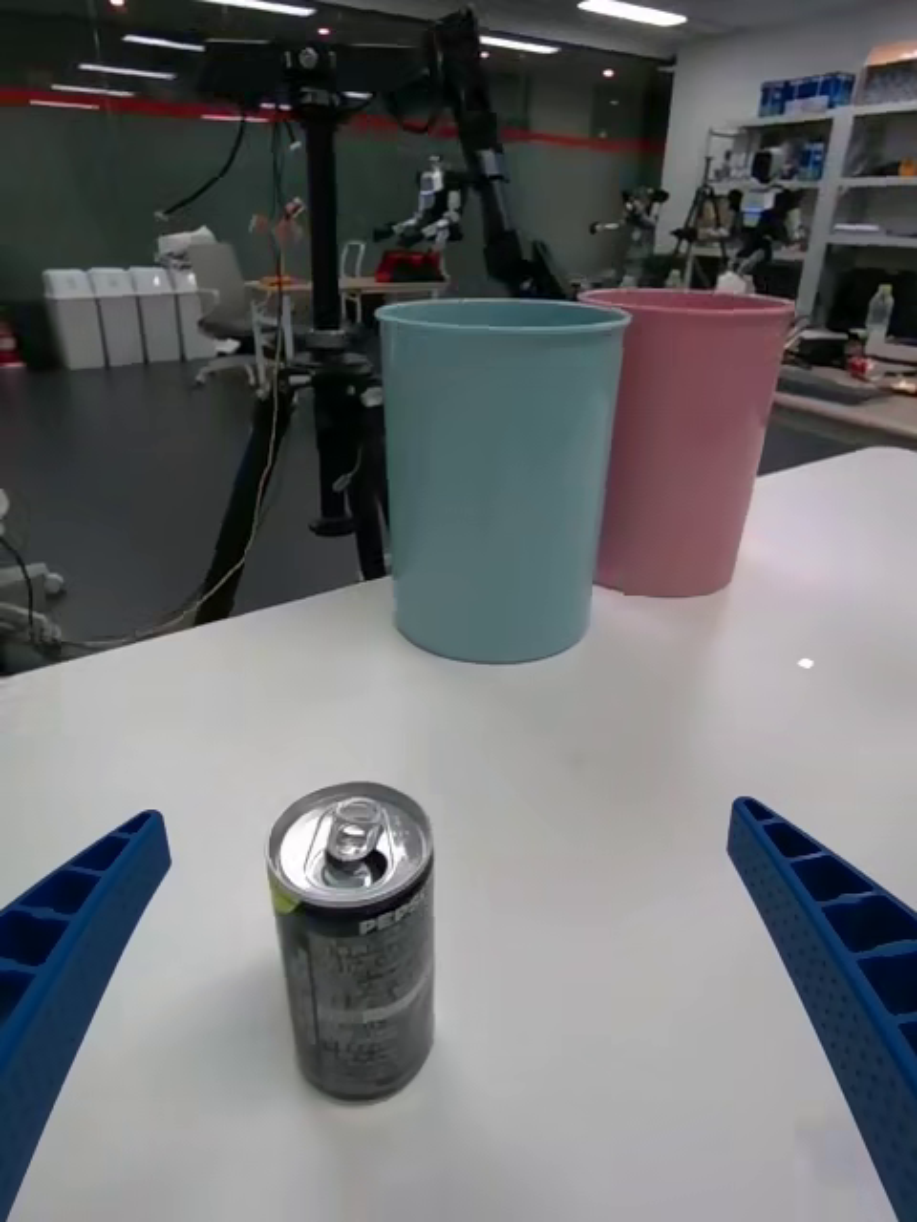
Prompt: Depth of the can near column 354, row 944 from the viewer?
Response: Maybe 22.3 cm.

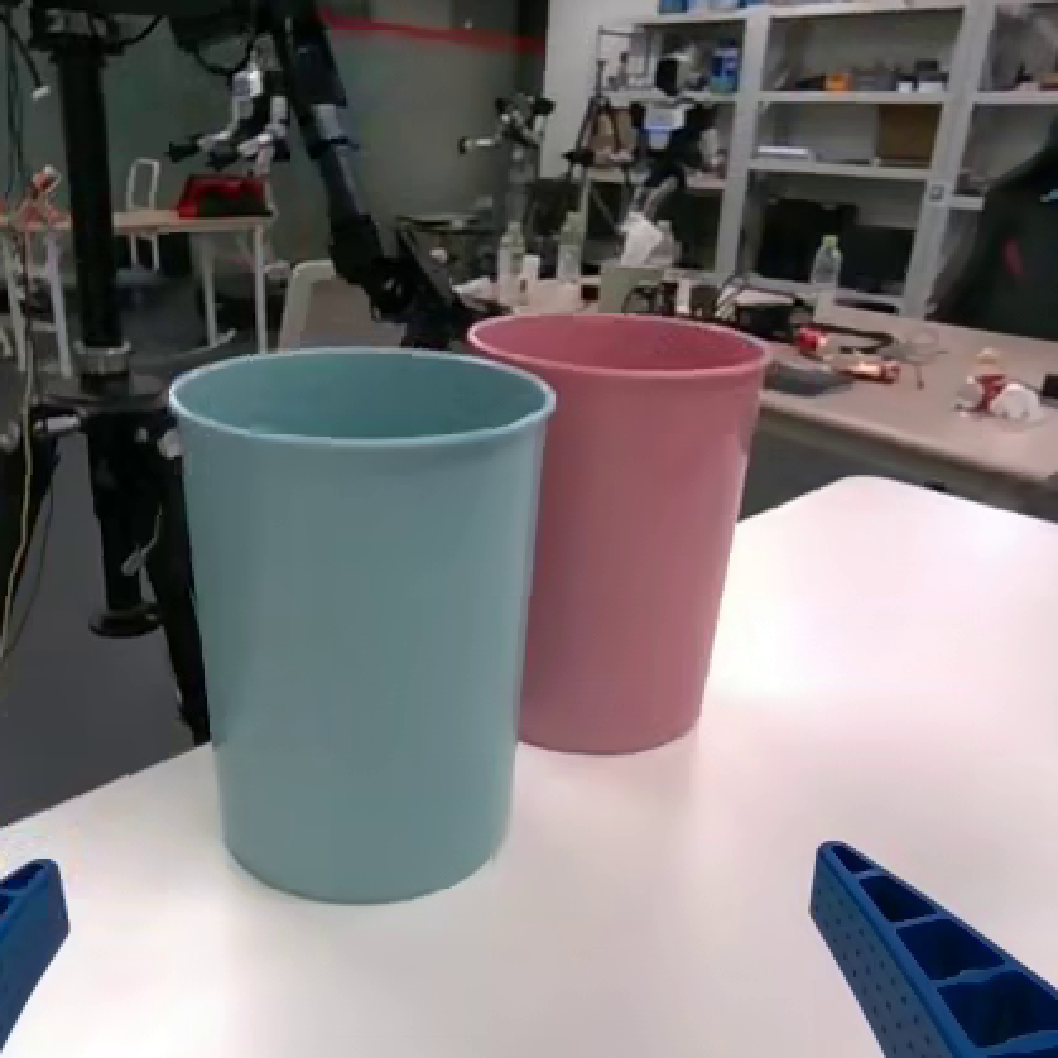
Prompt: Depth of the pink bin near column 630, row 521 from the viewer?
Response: Maybe 50.4 cm.

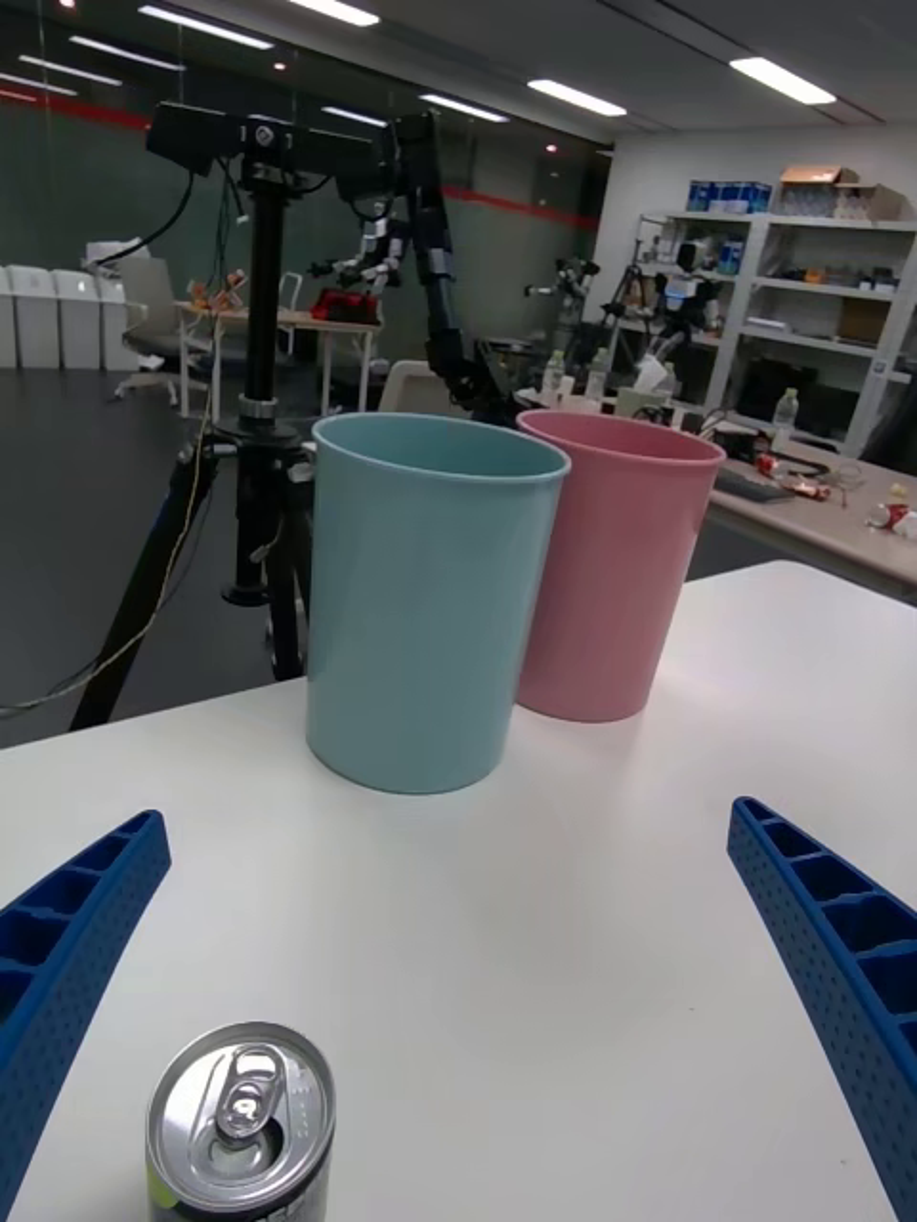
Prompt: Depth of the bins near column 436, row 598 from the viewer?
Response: Maybe 43.7 cm.

